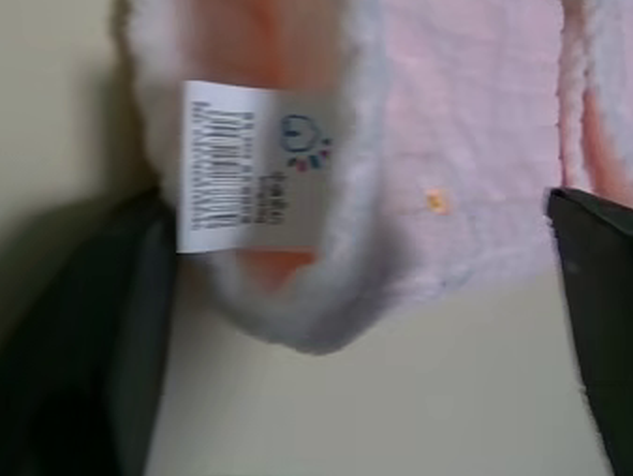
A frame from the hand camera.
What's the minimum gripper opening that fits around the white tag at (253, 167)? -> Approximately 2.5 centimeters.
Estimate how far from the lens the white tag at (253, 167) is. -> Approximately 12.3 centimeters.
